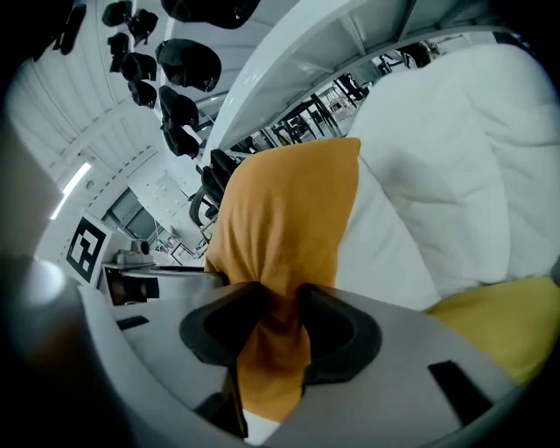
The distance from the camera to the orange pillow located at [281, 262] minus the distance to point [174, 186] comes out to -270.9 cm.
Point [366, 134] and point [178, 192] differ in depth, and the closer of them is point [366, 134].
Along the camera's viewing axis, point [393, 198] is 16.0 cm out.
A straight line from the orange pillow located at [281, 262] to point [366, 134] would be 25.0 cm long.
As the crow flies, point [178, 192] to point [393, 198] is 392.0 cm.
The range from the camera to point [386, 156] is 15.9 cm.
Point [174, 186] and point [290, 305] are 395.0 cm apart.
